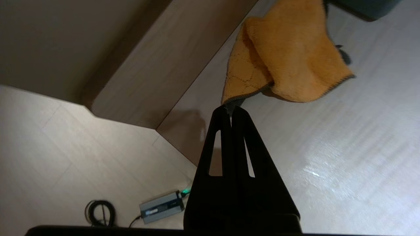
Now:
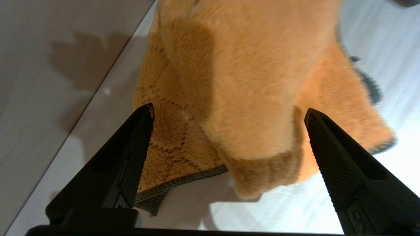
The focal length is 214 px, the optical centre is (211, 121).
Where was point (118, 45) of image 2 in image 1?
[223, 42]
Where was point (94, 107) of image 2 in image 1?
[209, 68]
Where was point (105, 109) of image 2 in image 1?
[214, 69]
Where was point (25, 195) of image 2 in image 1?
[173, 105]
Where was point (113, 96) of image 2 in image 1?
[218, 63]
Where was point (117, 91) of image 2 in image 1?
[220, 61]
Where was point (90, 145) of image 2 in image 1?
[205, 84]
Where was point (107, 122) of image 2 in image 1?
[214, 74]
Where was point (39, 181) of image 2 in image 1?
[180, 99]
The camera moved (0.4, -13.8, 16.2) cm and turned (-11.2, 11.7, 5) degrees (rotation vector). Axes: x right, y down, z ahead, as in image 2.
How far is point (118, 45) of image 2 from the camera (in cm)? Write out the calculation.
Match in image 1: (223, 42)
Lens distortion: small
Without the rotation = (223, 42) rotated by (11.2, -11.7, -5) degrees = (168, -10)
Disparity in y = -10 - 45 = -55 px
Pixels from centre = -10 - 121 = -131 px
Depth = (focal length · move down - pixels from centre · move ahead) / disparity = (214 · (-13.8) - (-131) · 16.2) / (-55) = (-2953.2 - (-2122.2)) / (-55) = -831 / (-55) = 15.1 cm
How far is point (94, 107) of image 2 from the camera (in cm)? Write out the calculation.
Match in image 1: (209, 68)
Lens distortion: small
Without the rotation = (209, 68) rotated by (11.2, -11.7, -5) degrees = (156, 21)
Disparity in y = 21 - 107 = -86 px
Pixels from centre = 21 - 121 = -100 px
Depth = (focal length · move down - pixels from centre · move ahead) / disparity = (214 · (-13.8) - (-100) · 16.2) / (-86) = (-2953.2 - (-1620)) / (-86) = -1333.2 / (-86) = 15.5 cm
